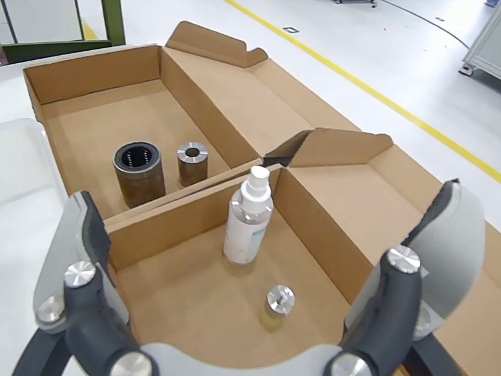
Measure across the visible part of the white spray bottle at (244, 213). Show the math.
Physical size ~ 4.0 cm
Endpoints: (228, 208), (269, 222)
Size in the image = sqrt((269 - 228)**2 + (222 - 208)**2) = 43 px
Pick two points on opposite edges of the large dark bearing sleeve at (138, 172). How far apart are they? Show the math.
Physical size ~ 4.9 cm
Endpoints: (118, 179), (162, 166)
Size in the image = sqrt((162 - 118)**2 + (179 - 166)**2) = 46 px
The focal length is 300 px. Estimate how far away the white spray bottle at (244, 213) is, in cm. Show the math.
Distance = focal length * physical size / size in the image = 300 * 4.0 / 43 = 27.9 cm
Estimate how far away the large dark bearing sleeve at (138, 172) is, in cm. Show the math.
Distance = focal length * physical size / size in the image = 300 * 4.9 / 46 = 32.0 cm
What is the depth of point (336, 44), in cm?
243.6
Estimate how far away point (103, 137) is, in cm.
43.9
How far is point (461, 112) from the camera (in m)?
1.96
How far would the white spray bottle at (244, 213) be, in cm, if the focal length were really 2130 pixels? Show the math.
Distance = focal length * physical size / size in the image = 2130 * 4.0 / 43 = 198.1 cm
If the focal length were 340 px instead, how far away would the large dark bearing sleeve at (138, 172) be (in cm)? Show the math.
Distance = focal length * physical size / size in the image = 340 * 4.9 / 46 = 36.2 cm
